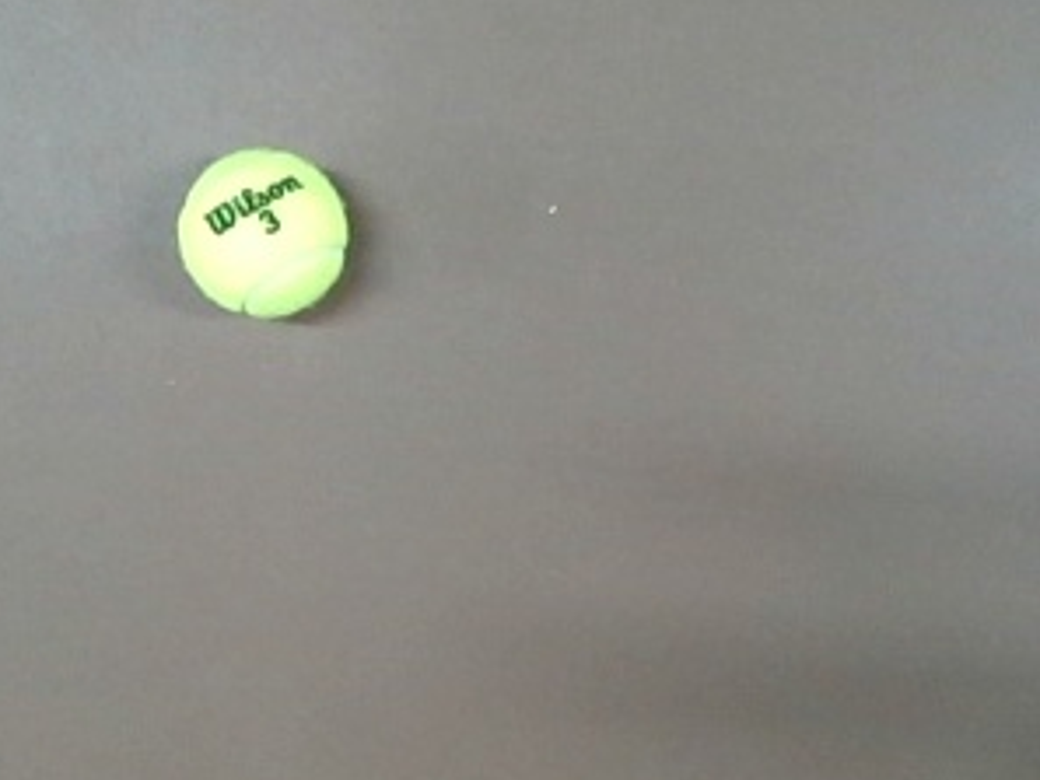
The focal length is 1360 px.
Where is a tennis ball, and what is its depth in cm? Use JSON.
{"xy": [260, 218], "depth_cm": 53.6}
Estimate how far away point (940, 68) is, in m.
0.583
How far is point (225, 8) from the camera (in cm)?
58.1
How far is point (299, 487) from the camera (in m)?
0.605
